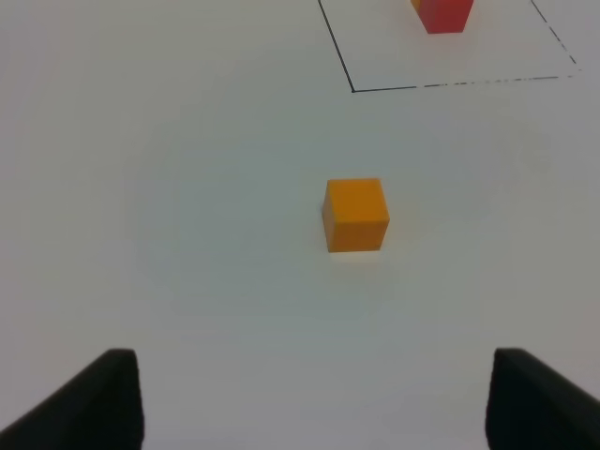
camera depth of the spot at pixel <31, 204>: 40.6 cm.
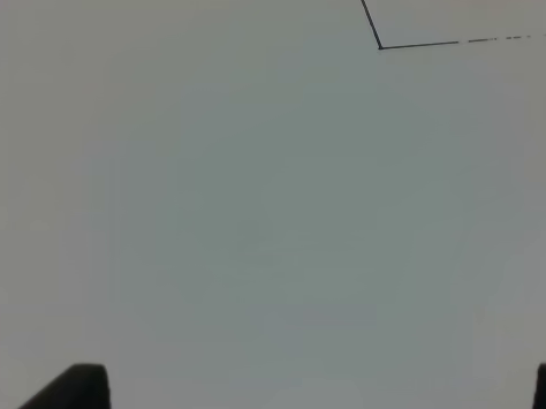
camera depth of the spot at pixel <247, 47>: 50.6 cm.
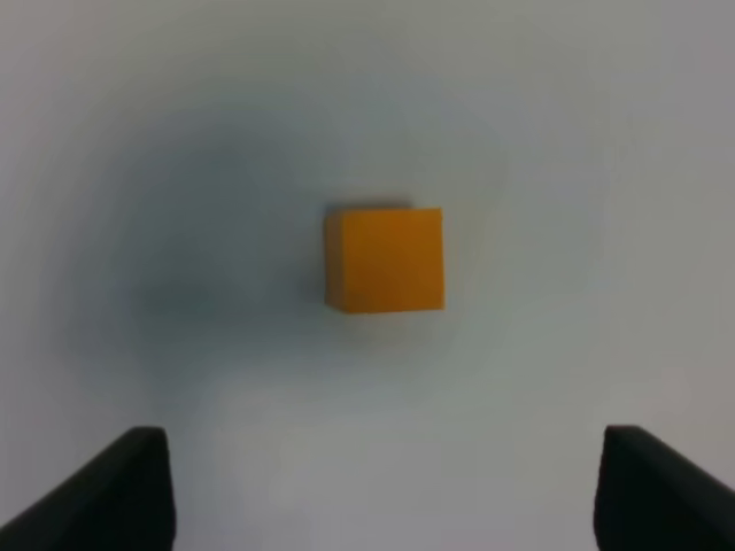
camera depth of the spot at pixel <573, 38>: 29.9 cm.
